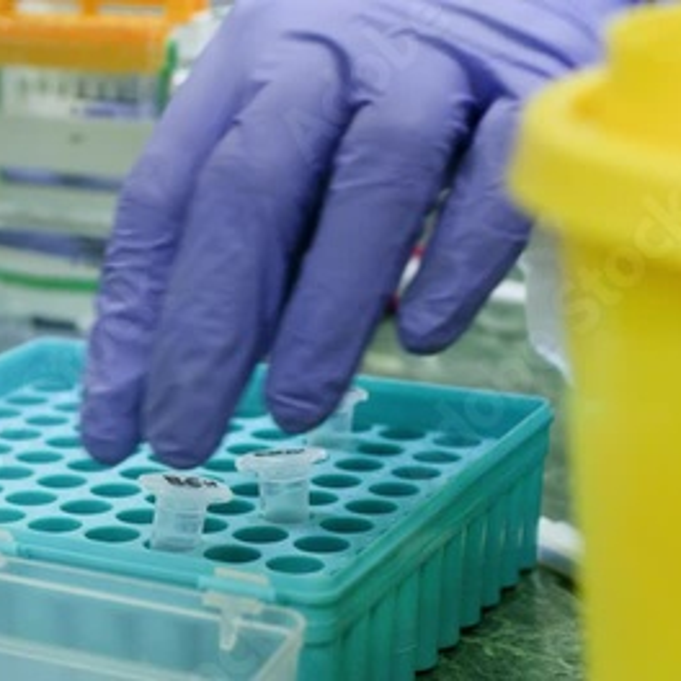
what depth is the microcentrifuge tube located at (x=282, y=481) at
Measure in centimeters. Answer: About 54.1 cm from the camera.
